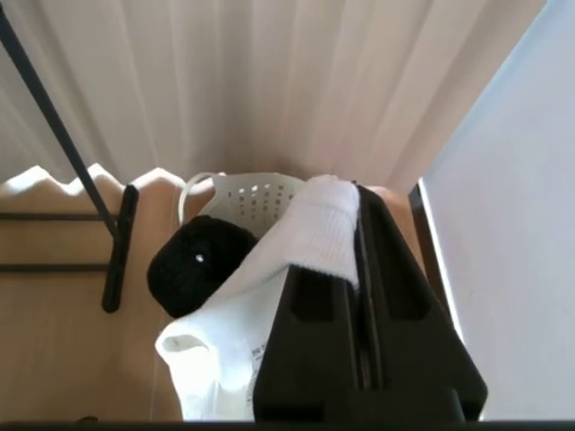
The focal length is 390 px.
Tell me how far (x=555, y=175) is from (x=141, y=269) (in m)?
1.091

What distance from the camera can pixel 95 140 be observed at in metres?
1.153

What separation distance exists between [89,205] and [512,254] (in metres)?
1.223

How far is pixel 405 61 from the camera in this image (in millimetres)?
924

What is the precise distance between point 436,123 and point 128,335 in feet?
3.424

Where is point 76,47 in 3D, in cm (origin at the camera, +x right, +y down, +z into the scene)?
(-45.1, -36.1, 86.3)

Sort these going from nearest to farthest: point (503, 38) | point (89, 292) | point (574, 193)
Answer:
point (574, 193) < point (503, 38) < point (89, 292)

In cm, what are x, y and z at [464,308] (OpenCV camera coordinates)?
(50.1, 26.3, 106.4)

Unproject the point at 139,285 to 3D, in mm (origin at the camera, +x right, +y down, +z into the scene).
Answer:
(-424, 203, 1156)

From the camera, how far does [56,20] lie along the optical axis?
802 mm

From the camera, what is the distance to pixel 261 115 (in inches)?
42.12

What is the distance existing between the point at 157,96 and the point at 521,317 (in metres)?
1.033

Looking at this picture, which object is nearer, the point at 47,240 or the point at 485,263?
the point at 485,263

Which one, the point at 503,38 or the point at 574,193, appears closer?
the point at 574,193

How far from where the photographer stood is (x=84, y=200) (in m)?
1.280

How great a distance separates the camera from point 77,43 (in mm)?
860

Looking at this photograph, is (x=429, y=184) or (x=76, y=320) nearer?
(x=76, y=320)

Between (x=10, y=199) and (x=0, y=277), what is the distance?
0.262 meters

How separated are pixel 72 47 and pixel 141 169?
1.571 ft

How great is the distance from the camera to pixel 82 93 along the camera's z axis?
0.974 metres

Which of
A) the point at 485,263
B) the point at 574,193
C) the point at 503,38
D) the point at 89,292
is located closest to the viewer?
the point at 574,193

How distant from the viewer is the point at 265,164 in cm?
126.8

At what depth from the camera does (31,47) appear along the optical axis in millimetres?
911
